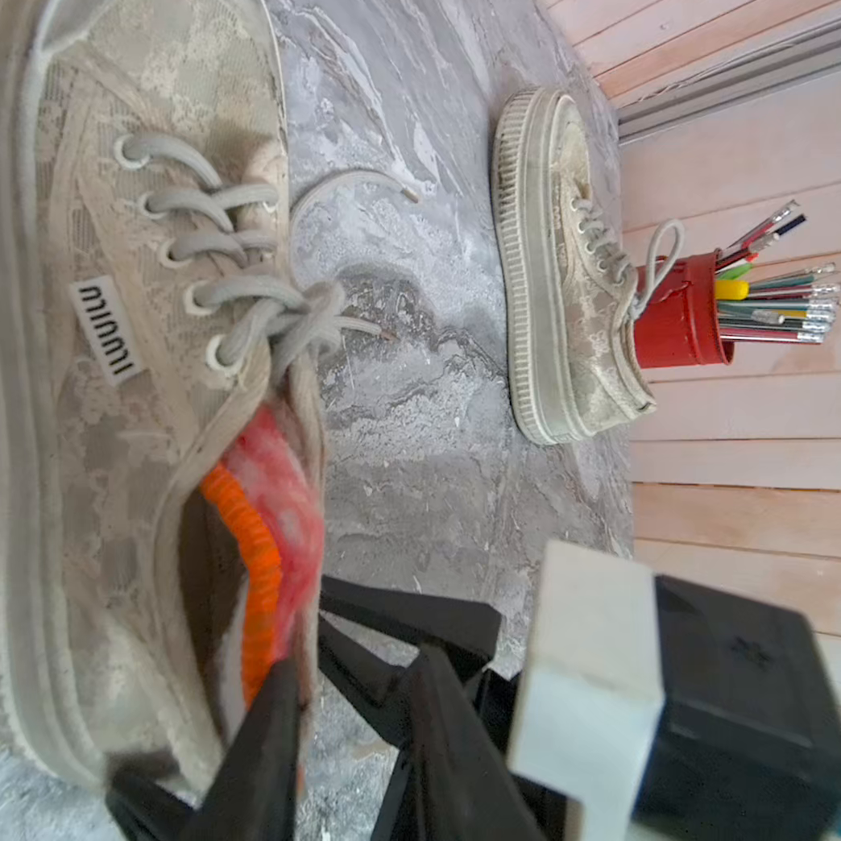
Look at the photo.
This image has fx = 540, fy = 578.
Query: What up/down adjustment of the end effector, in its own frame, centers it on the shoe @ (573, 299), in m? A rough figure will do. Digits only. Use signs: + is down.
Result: +0.04
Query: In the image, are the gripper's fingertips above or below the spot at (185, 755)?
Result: above
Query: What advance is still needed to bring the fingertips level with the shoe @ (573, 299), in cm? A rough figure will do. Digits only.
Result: 29
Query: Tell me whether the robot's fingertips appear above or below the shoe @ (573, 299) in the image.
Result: below
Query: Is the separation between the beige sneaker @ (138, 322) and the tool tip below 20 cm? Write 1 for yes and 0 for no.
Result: 1
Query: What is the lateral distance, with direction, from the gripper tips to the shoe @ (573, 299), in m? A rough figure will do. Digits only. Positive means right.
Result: +0.15
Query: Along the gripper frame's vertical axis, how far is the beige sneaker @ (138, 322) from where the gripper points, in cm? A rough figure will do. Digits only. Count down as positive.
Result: -4
